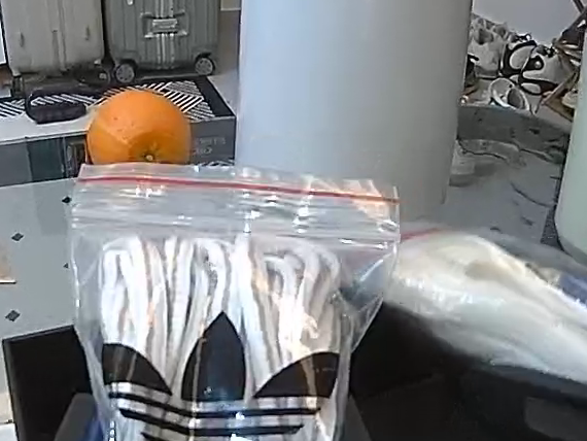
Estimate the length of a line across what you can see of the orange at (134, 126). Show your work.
Real size ≈ 6.1 cm
Opposite edges: (88, 127), (189, 125)
Size in the image = √((189 − 88)² + (127 − 125)²) = 101 px
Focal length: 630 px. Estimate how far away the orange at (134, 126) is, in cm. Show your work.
Distance from the camera = focal length × real size / size in the image = 630 × 6.1 / 101 = 38.0 cm
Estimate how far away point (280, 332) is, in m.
0.114
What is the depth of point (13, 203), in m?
0.388
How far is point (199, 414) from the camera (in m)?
0.105
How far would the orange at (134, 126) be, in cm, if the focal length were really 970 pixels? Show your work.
Distance from the camera = focal length × real size / size in the image = 970 × 6.1 / 101 = 58.6 cm
